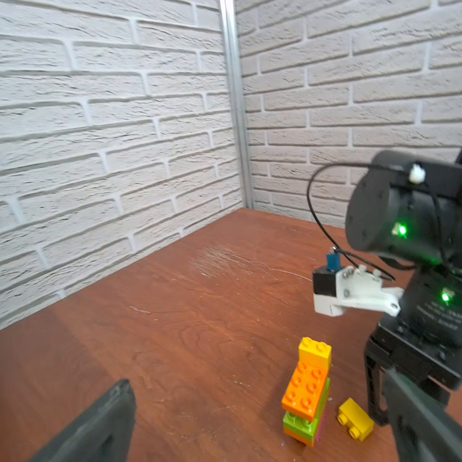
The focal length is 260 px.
In the wrist camera image, what side-to-side and up-down translation aligns the tool tip with the loose yellow lego brick?
1) 10.1 cm right; 20.0 cm up
2) 10.1 cm left; 20.0 cm down
3) 10.1 cm left; 20.0 cm up
4) 10.1 cm right; 20.0 cm down
=> 4)
Distance of the loose yellow lego brick from the lens?
1) 56.3 cm
2) 27.8 cm
3) 113.9 cm
=> 2)
